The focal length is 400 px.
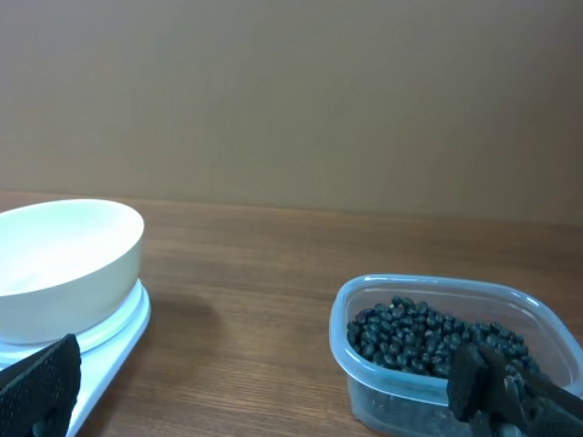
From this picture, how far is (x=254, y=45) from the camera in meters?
0.55

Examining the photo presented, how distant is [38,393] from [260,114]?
54.9 cm

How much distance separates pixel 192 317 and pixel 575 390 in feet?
1.01

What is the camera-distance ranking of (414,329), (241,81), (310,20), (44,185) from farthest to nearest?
(44,185) > (241,81) > (310,20) > (414,329)

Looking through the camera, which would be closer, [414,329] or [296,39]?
[414,329]

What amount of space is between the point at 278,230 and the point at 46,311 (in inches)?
13.39

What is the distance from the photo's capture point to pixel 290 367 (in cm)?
33.5

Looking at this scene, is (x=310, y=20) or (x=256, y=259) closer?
(x=256, y=259)

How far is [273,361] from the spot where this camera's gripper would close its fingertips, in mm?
262

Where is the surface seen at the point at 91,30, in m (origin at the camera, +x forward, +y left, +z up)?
(0.571, 0.300, 0.281)

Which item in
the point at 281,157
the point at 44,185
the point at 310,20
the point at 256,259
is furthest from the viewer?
the point at 44,185

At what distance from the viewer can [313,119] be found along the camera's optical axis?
1.912ft

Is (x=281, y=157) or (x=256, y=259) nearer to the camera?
(x=256, y=259)

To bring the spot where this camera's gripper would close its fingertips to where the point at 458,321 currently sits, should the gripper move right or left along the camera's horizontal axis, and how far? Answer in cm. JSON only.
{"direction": "right", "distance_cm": 13.6}

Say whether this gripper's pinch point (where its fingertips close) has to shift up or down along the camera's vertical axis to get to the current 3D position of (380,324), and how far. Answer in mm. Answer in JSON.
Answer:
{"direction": "down", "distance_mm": 45}

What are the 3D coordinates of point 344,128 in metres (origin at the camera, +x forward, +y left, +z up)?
(0.582, -0.077, 0.133)

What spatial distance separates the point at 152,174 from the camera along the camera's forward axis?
65.4cm

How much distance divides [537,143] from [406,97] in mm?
191

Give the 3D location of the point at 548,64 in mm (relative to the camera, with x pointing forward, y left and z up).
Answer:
(515, -327, 196)

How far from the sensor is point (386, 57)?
53.6 cm

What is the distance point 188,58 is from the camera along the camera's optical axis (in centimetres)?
56.9

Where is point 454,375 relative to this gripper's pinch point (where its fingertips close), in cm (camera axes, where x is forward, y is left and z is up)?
(0.7, -4.6, -0.5)

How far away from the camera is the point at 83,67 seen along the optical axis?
0.59 metres

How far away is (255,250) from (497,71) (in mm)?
394

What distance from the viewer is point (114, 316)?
0.33 m

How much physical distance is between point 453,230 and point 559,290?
0.522 ft

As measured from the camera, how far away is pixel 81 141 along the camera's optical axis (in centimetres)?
64.6
